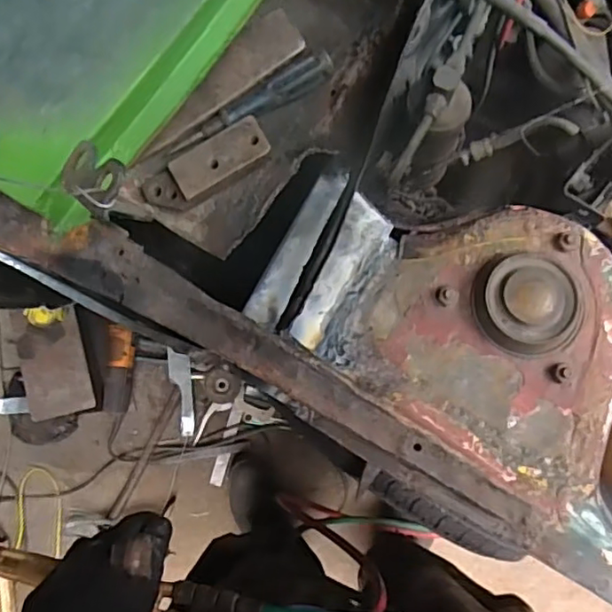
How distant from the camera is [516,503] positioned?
0.41 meters

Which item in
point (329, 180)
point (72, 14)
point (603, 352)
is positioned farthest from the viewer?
point (329, 180)

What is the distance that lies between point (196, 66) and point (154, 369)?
1095 millimetres

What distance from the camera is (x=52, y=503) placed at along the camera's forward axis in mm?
1390

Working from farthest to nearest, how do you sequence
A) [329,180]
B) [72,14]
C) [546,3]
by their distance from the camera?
[546,3] → [329,180] → [72,14]

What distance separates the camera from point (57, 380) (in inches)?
46.16

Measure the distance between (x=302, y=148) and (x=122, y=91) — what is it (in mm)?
175

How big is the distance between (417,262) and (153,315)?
20.3 cm

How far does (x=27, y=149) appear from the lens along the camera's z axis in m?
0.39

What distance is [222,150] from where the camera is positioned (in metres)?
0.51

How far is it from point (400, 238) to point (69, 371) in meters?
0.90

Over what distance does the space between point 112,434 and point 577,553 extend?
1177 millimetres

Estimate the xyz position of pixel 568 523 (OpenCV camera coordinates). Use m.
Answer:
(0.182, 0.151, 0.415)

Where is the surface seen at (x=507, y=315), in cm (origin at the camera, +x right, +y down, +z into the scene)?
(14.3, 0.7, 42.3)

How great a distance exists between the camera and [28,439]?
4.678 ft

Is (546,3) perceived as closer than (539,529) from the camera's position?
No

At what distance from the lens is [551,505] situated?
16.45 inches

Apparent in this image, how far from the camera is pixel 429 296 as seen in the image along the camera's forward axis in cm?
45.3

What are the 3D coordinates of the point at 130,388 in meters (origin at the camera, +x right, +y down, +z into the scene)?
(-0.414, 0.194, 1.414)

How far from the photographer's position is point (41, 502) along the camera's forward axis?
1.41 meters

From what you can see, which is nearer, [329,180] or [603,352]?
[603,352]

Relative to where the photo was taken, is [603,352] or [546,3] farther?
[546,3]

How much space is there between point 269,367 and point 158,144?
0.799 ft
